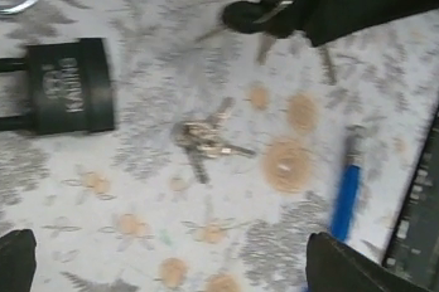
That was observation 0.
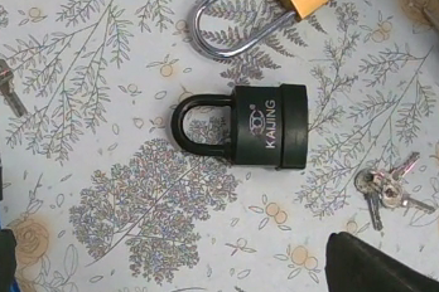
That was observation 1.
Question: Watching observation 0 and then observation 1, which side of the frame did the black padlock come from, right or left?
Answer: left

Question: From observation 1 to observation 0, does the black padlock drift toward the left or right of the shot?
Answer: left

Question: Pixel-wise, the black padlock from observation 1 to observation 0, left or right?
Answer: left

